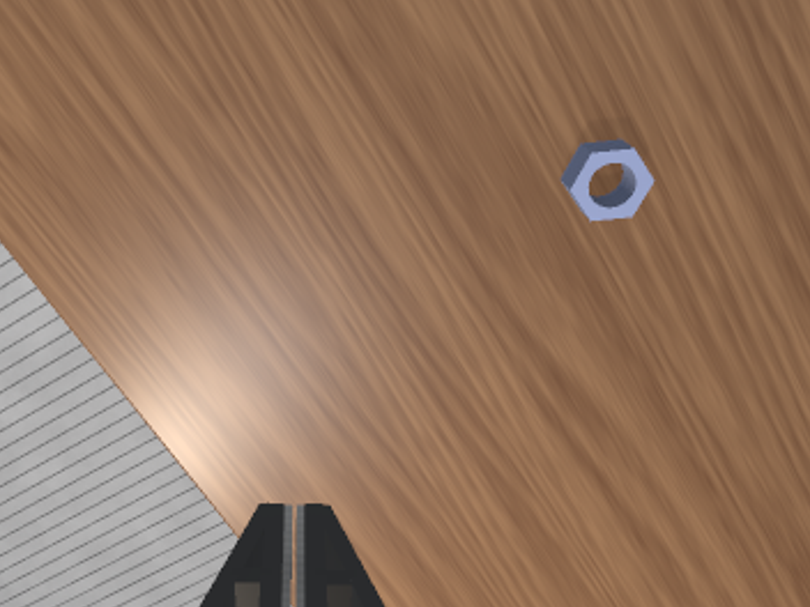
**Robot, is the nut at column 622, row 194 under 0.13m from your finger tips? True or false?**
False

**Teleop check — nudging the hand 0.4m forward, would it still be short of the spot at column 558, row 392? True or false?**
False

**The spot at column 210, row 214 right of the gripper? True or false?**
False

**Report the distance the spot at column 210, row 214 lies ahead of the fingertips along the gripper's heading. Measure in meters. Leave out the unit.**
0.178

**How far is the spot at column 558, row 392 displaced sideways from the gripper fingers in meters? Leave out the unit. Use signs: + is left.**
-0.107

